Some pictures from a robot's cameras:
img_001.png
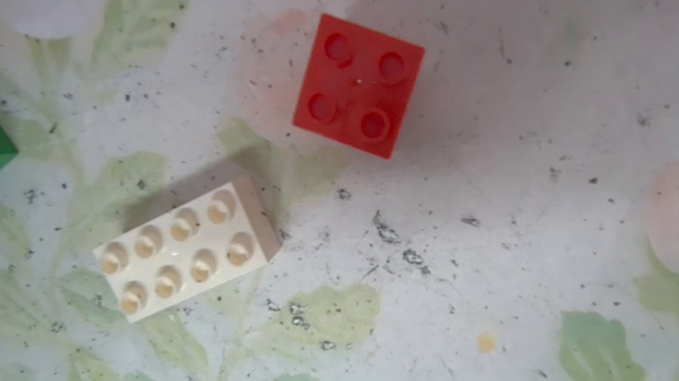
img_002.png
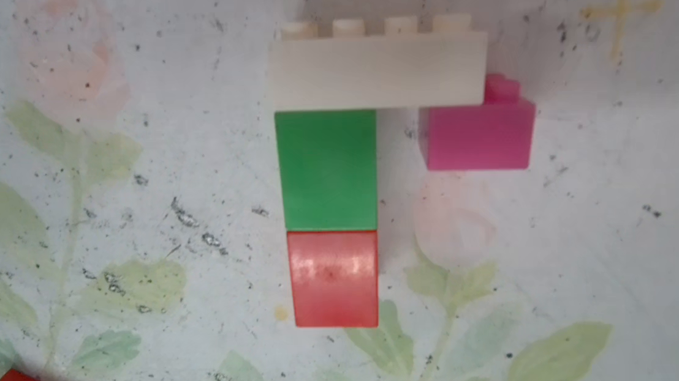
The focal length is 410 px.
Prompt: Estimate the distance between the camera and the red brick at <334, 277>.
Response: 149 millimetres

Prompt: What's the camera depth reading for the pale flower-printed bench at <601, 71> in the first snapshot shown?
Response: 148 millimetres

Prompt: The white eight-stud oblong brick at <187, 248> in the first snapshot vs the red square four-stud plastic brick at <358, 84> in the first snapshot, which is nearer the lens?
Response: the red square four-stud plastic brick

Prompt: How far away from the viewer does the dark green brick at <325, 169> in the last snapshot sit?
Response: 134 millimetres

